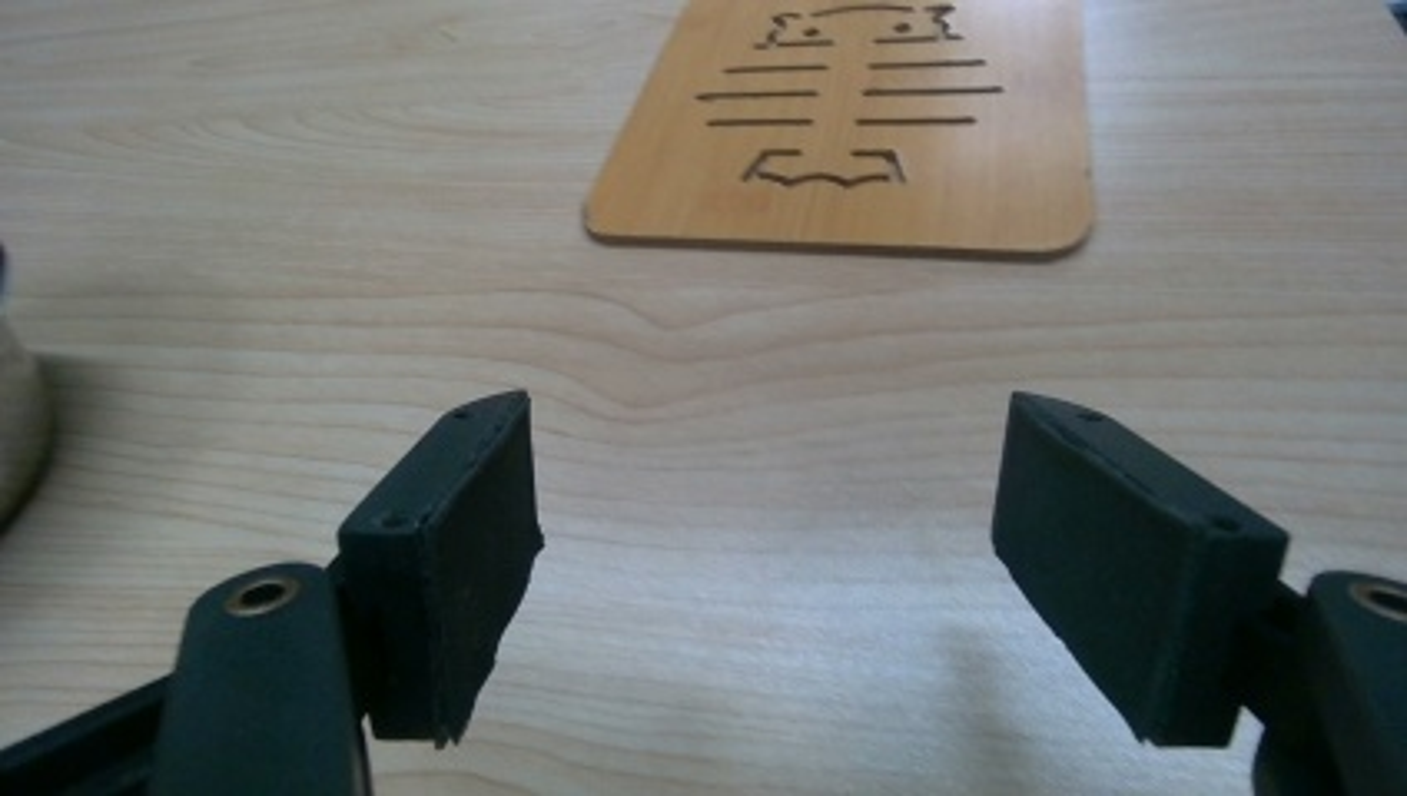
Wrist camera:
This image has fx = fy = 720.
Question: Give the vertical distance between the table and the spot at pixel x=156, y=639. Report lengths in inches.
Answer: 0.0

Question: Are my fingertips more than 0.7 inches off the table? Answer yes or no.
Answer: yes

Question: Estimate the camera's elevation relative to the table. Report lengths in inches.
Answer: 5.4

